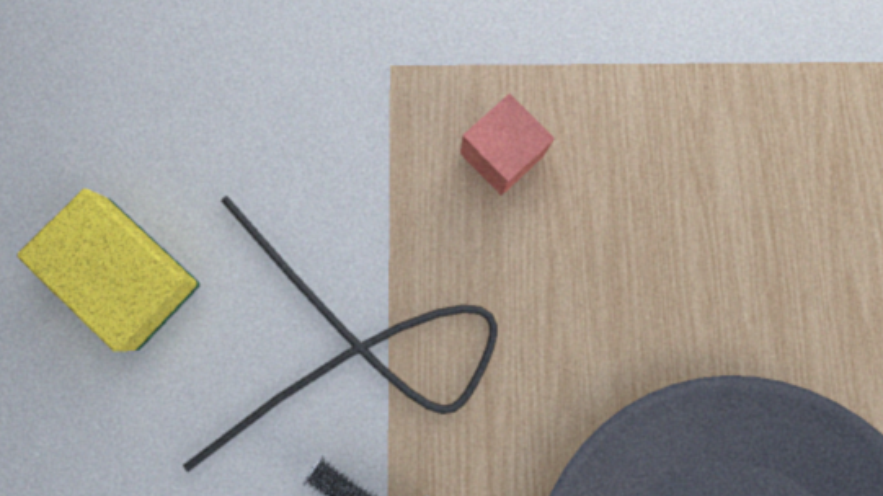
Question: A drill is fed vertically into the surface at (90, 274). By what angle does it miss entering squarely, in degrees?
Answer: 0°

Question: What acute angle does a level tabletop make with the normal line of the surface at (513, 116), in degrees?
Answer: 90°

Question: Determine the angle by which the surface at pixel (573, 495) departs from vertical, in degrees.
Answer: 68°

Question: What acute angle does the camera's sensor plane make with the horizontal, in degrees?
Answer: 8°

